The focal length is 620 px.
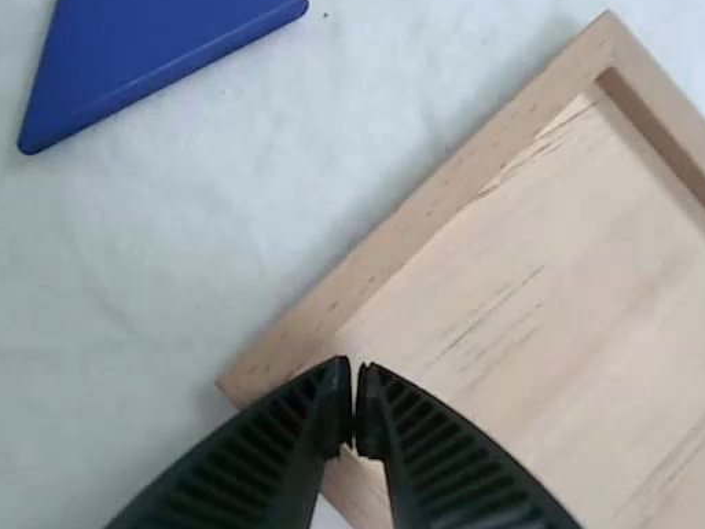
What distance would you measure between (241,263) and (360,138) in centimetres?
3.8

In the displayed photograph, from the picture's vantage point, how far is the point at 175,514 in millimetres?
86

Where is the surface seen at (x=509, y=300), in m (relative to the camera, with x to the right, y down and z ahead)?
(0.036, 0.008, 0.141)

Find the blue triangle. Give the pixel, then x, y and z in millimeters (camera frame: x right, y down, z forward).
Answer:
[136,40], at (-44, -45, 130)

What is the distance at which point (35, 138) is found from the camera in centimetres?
12.8

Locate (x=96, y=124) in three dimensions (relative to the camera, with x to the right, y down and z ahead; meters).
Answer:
(-0.052, -0.029, 0.131)

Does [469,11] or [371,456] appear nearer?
[371,456]

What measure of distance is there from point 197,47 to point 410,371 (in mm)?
82

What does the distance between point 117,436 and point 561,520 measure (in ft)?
0.28

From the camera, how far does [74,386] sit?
12.5 cm

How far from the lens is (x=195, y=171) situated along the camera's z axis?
134mm

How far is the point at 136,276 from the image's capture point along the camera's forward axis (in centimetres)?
13.0

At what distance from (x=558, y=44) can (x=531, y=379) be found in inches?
3.13

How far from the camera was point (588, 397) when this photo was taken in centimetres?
14.2

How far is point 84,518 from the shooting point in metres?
0.12

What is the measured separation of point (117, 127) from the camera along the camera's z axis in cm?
13.2

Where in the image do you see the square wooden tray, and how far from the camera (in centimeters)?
[444, 198], 13.6 centimeters

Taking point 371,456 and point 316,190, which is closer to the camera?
point 371,456
